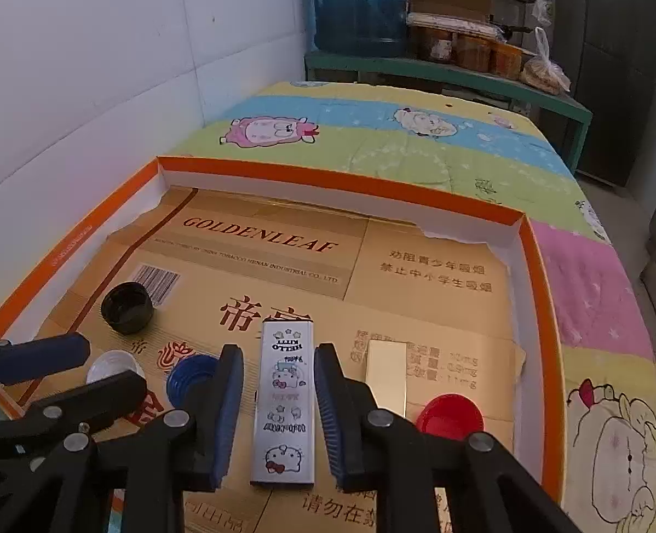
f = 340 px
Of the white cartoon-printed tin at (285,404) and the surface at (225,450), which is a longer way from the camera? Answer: the white cartoon-printed tin at (285,404)
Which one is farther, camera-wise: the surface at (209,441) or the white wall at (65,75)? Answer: the white wall at (65,75)
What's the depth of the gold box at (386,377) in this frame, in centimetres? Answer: roughly 13.6 centimeters
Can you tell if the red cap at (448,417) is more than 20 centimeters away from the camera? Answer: no
